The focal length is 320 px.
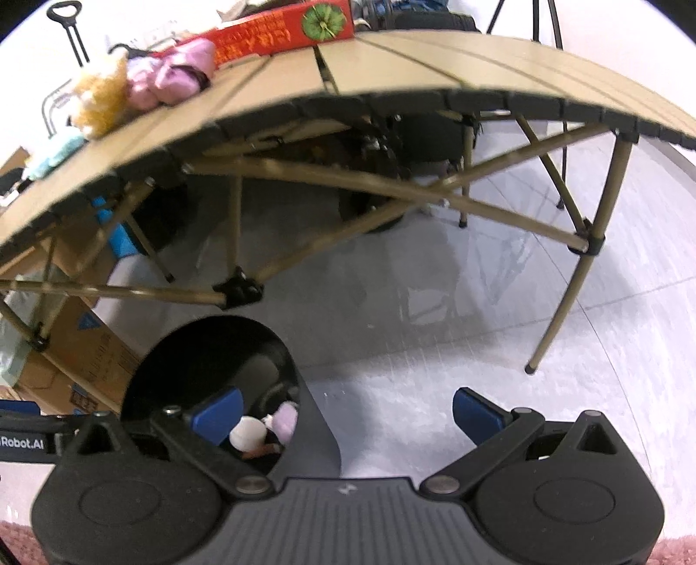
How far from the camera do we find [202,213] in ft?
3.399

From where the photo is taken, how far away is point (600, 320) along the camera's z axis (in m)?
0.561

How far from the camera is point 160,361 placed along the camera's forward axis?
0.343 meters

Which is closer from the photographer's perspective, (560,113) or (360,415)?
(560,113)

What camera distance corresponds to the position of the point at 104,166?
0.410 feet

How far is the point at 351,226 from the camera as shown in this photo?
0.894 ft

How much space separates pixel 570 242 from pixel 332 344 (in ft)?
1.522

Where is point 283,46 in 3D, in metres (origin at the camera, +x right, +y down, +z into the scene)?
(-0.090, -0.361, 0.319)

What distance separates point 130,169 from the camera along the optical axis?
0.383 ft

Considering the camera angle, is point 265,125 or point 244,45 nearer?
point 265,125

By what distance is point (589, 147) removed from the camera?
105.5 cm

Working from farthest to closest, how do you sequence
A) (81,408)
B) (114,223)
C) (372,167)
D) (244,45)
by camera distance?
1. (372,167)
2. (81,408)
3. (244,45)
4. (114,223)

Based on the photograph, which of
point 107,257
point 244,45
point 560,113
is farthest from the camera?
point 107,257

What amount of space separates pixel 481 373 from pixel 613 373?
301mm

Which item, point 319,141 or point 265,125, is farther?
point 319,141

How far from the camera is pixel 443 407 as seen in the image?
522 millimetres

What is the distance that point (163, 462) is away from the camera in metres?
0.056

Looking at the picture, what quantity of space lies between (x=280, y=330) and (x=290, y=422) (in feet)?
0.814

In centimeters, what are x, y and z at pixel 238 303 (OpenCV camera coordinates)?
(-11.3, -1.1, 31.4)

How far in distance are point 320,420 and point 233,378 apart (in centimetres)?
15.4

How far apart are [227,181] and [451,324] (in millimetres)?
1030

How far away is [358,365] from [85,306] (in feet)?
1.865

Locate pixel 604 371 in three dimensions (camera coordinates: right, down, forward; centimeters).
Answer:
(51.1, 11.7, 49.2)
